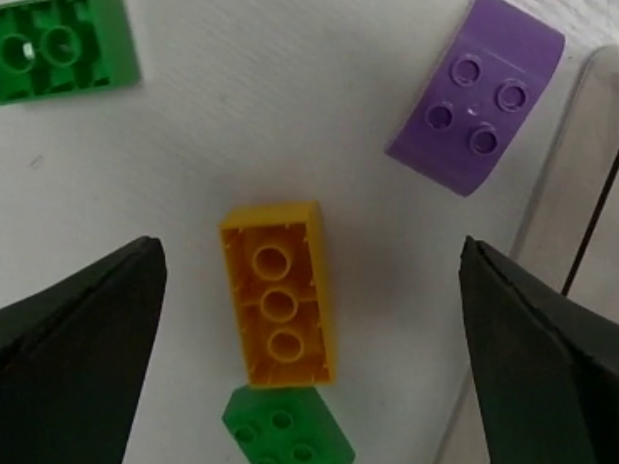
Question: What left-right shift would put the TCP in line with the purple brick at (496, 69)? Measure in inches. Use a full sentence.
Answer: The left-right offset of the purple brick at (496, 69) with respect to the end effector is 2.1 in right.

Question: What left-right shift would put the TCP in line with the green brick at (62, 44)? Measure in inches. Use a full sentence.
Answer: The left-right offset of the green brick at (62, 44) with respect to the end effector is 3.3 in left.

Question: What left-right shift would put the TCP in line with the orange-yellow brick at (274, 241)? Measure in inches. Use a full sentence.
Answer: The left-right offset of the orange-yellow brick at (274, 241) with respect to the end effector is 0.6 in left.

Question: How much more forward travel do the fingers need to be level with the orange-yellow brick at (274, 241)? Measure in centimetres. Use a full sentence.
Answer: In the gripper's forward direction, the gap from the tips to the orange-yellow brick at (274, 241) measures 4.3 cm.

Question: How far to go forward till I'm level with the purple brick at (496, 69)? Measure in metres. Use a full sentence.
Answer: The approach depth from the fingertips to the purple brick at (496, 69) is about 0.070 m.

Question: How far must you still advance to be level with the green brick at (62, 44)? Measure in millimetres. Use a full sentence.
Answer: Moving straight along its axis, the tool tip reaches the level of the green brick at (62, 44) after 86 mm.

